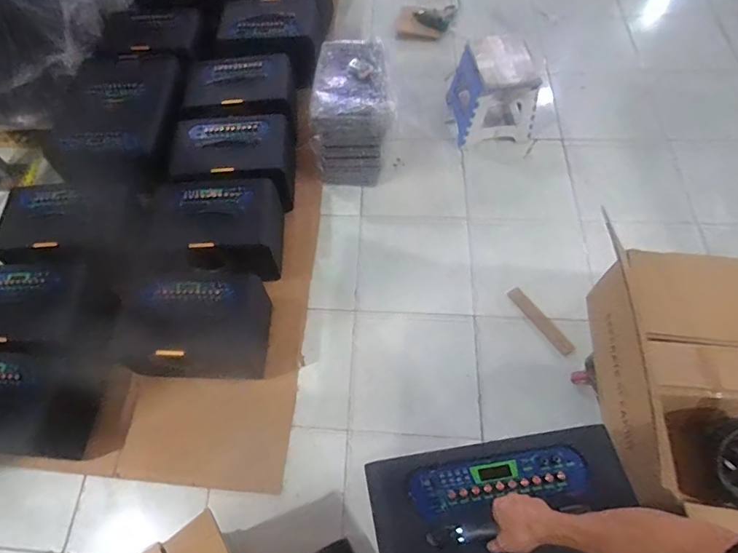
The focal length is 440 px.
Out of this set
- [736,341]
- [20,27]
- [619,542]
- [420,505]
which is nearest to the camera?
[619,542]

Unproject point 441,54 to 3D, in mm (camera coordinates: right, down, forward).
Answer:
(316, -1005, 2087)

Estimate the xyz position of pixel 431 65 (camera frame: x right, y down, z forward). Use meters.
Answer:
(0.269, -0.944, 2.049)

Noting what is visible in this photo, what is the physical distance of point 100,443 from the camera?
1266 mm

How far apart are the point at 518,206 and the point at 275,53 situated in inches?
44.63

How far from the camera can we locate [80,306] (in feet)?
4.234

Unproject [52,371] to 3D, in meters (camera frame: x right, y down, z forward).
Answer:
(-0.950, 0.285, 1.230)

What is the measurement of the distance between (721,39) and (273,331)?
7.862 feet

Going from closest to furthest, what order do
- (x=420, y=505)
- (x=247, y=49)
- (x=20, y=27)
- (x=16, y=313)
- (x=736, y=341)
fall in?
(x=420, y=505) → (x=736, y=341) → (x=16, y=313) → (x=20, y=27) → (x=247, y=49)

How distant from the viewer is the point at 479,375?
140.8 cm

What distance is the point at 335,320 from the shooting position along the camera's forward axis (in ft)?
4.955

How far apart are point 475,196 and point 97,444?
5.019 feet

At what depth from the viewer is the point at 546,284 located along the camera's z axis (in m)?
1.509

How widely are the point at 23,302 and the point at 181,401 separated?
0.552 meters

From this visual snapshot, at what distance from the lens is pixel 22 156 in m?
1.790

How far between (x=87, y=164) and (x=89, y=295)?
1.689 ft

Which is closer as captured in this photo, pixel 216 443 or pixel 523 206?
pixel 216 443

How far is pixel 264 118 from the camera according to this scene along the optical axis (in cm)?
152.5

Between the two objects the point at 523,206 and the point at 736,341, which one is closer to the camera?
the point at 736,341

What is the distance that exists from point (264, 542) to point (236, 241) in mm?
894

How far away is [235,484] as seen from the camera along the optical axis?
1289 millimetres

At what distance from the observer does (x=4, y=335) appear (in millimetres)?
1171

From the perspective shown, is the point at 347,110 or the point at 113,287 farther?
the point at 347,110
